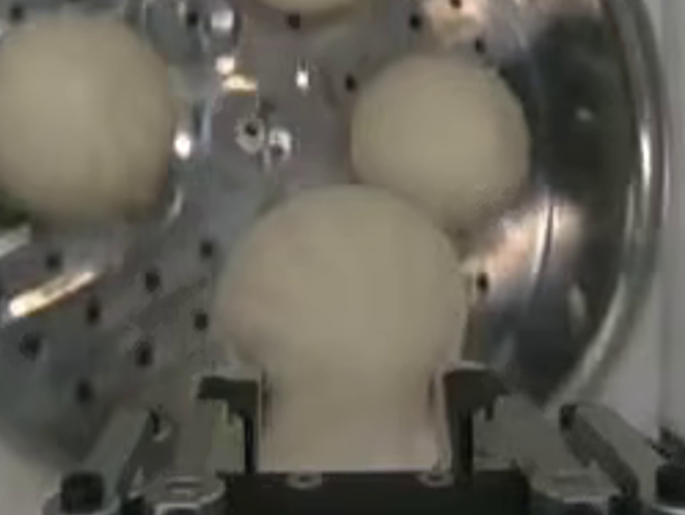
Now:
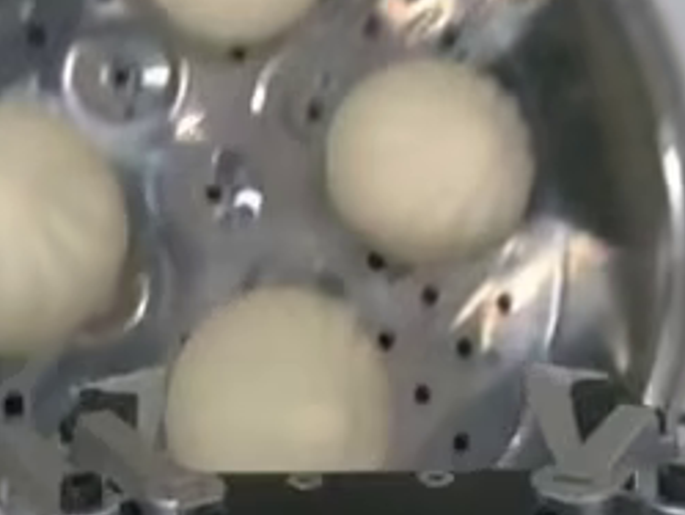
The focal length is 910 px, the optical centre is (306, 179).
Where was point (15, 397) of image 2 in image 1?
[57, 256]
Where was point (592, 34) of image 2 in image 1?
[599, 59]
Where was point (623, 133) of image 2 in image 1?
[612, 135]
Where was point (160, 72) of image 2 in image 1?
[226, 21]
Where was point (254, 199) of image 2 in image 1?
[286, 141]
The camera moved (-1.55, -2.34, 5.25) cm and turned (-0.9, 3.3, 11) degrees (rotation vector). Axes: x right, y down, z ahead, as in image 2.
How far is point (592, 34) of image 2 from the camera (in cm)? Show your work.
Match in image 1: (599, 59)
Lens distortion: small
With the camera's turn undone = (599, 59) rotated by (0.9, -3.3, -11) degrees = (514, -2)
Shift in x = 514 − 592 = -78 px
Pixels from centre = 514 − 306 = 208 px
Depth = (focal length × move right − pixels from centre × move ahead) ÷ shift = (910 × (-1.55) − 208 × 5.25) ÷ (-78) = (-1410.5 − 1092) ÷ (-78) = -2502.5 ÷ (-78) = 32.1 cm
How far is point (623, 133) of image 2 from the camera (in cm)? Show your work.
Match in image 1: (612, 135)
Lens distortion: small
With the camera's turn undone = (612, 135) rotated by (0.9, -3.3, -11) degrees = (540, 70)
Shift in x = 540 − 623 = -83 px
Pixels from centre = 540 − 306 = 234 px
Depth = (focal length × move right − pixels from centre × move ahead) ÷ shift = (910 × (-1.55) − 234 × 5.25) ÷ (-83) = (-1410.5 − 1228.5) ÷ (-83) = -2639 ÷ (-83) = 31.8 cm
